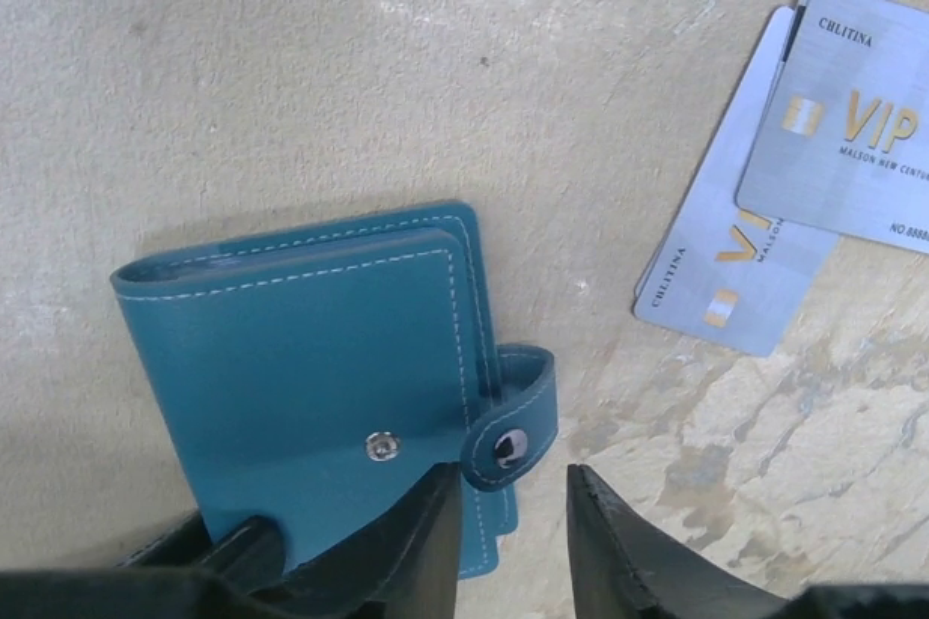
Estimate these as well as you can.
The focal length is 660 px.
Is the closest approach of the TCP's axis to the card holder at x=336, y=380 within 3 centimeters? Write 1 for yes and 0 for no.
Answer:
0
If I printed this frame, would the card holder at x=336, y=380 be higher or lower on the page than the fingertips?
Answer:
higher
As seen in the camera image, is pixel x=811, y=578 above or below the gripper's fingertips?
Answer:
below
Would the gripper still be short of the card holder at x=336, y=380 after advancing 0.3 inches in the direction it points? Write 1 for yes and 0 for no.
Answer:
1
